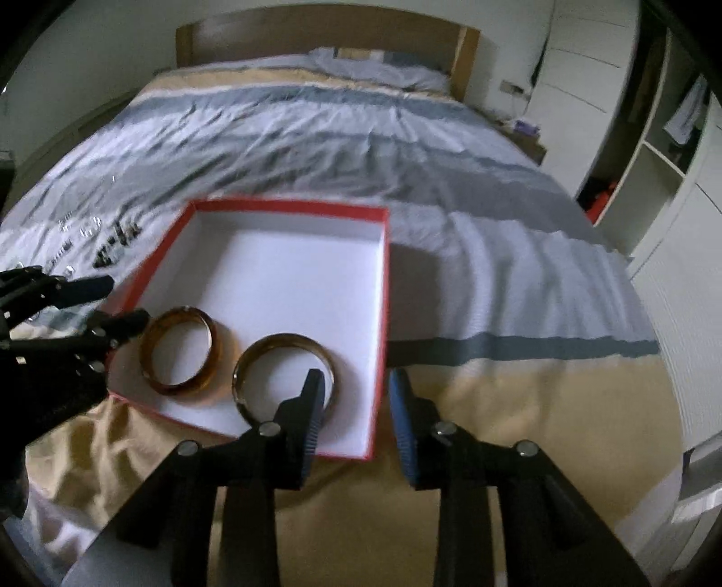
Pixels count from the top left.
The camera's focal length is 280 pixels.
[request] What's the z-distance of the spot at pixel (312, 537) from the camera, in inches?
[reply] 4.7 in
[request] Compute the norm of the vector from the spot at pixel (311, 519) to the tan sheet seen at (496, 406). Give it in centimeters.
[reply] 14.8 cm
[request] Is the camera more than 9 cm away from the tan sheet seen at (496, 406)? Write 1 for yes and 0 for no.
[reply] 1
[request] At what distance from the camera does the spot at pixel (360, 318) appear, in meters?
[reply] 0.218 m
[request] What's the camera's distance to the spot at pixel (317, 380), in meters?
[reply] 0.109 m
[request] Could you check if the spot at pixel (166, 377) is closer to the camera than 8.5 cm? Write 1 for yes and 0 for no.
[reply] 0
